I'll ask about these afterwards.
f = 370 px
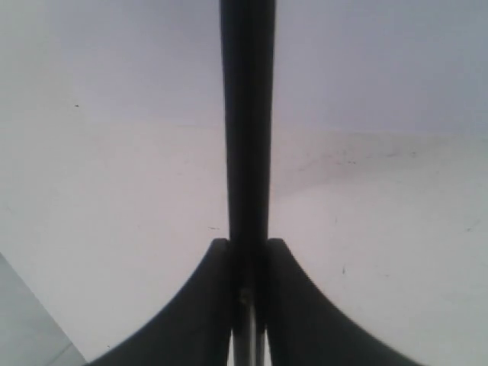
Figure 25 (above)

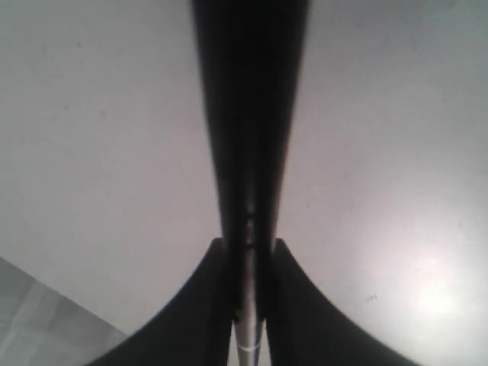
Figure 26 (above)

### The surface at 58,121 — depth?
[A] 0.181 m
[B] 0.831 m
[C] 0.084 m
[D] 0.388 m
[A]

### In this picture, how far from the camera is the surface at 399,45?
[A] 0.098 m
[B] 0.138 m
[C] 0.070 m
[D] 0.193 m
[A]

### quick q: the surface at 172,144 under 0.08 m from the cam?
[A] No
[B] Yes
[A]

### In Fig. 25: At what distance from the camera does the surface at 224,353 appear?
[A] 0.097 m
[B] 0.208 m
[A]

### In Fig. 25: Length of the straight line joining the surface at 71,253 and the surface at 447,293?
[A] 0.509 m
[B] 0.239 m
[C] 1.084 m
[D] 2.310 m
[B]

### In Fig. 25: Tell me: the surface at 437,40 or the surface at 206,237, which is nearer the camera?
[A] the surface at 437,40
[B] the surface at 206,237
[A]

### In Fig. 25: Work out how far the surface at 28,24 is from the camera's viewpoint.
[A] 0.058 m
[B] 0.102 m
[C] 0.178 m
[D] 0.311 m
[C]

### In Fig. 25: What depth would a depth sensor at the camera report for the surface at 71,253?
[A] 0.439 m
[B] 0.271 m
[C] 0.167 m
[B]

